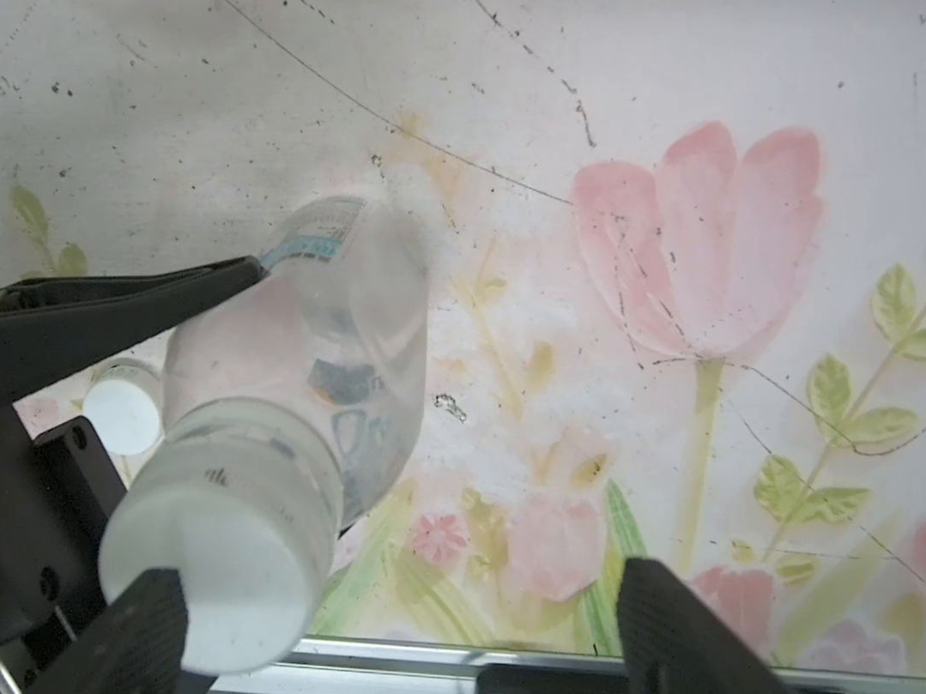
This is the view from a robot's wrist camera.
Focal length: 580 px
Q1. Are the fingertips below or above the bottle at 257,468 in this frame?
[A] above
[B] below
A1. B

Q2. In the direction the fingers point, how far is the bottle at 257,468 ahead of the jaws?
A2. 0.5 inches

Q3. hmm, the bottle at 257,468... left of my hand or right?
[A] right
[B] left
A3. B

